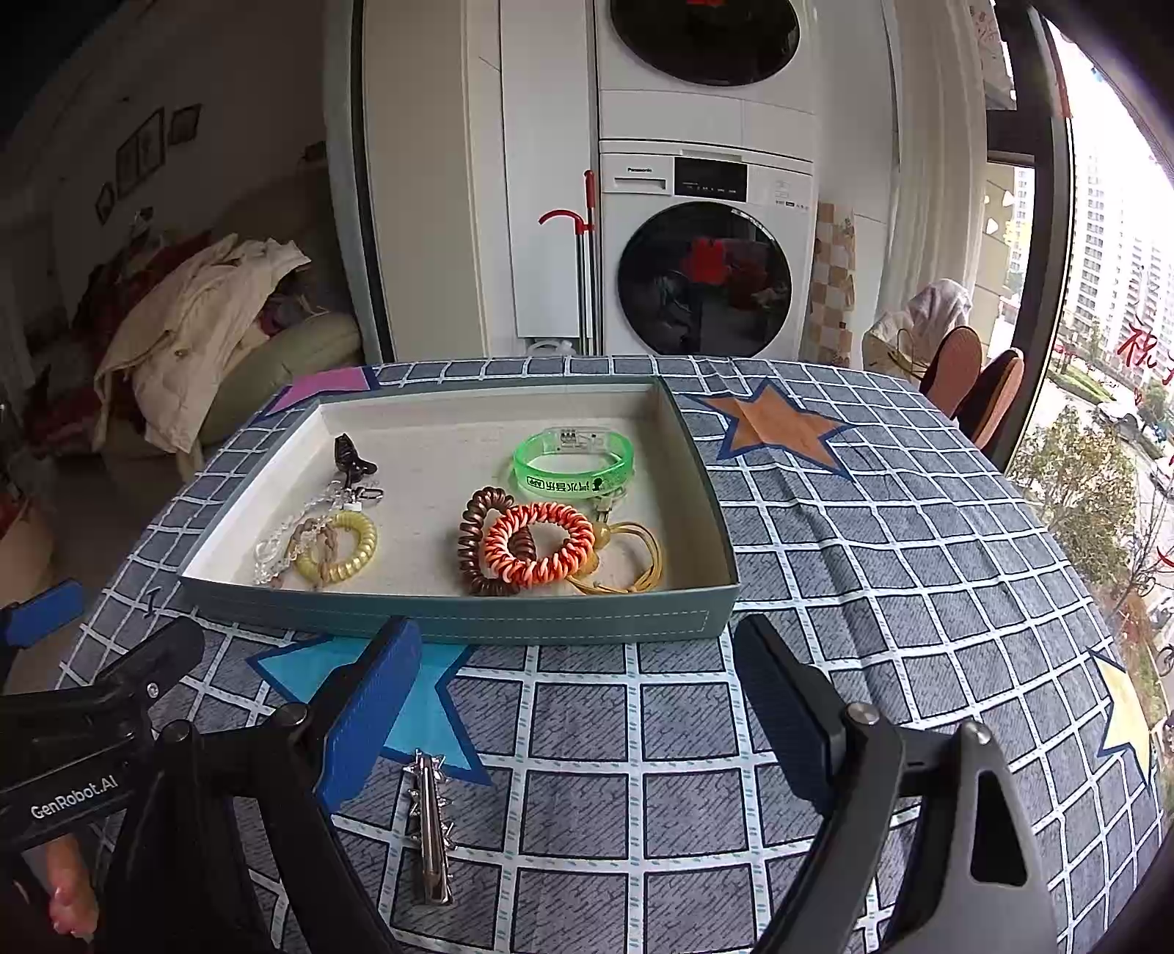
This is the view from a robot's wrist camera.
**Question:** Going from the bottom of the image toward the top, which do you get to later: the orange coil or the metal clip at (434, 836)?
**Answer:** the orange coil

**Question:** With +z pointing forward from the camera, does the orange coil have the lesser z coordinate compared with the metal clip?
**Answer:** no

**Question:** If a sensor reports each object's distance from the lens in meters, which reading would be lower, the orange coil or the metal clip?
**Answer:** the metal clip

